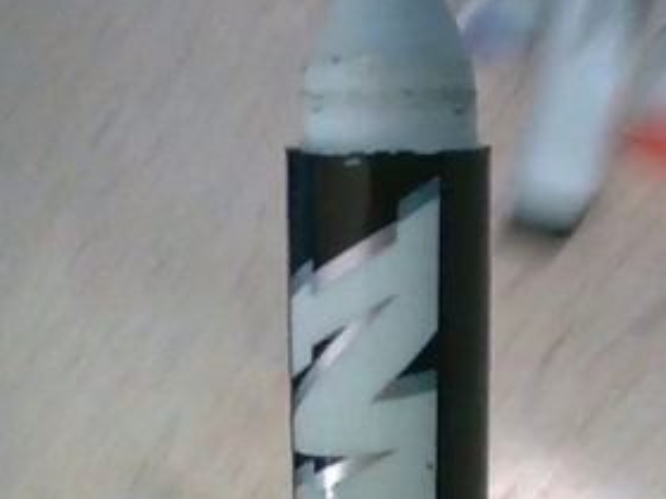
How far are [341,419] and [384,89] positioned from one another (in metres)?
0.02

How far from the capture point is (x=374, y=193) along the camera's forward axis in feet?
0.21

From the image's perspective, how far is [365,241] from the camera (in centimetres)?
6.4

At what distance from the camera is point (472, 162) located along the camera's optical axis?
0.213 ft

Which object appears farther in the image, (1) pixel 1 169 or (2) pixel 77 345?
(1) pixel 1 169

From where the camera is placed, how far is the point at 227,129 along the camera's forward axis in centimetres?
24.6

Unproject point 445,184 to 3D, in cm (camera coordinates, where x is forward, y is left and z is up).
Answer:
(6.4, -0.8, 0.4)

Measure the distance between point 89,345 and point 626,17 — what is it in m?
0.20

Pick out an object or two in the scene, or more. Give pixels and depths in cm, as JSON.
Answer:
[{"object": "uncapped black pen", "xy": [386, 305], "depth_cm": 6.4}]

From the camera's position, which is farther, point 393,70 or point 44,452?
point 44,452

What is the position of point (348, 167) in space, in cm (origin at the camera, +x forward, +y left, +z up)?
(6.3, -0.1, 0.6)

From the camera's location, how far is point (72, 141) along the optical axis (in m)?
0.29

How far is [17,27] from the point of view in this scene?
0.31 metres

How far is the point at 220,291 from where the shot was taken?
25.4 cm

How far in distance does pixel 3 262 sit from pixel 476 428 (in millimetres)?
286

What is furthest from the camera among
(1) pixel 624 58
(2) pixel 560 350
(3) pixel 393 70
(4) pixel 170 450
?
(4) pixel 170 450

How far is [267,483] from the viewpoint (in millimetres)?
247

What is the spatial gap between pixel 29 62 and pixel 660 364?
8.76 inches
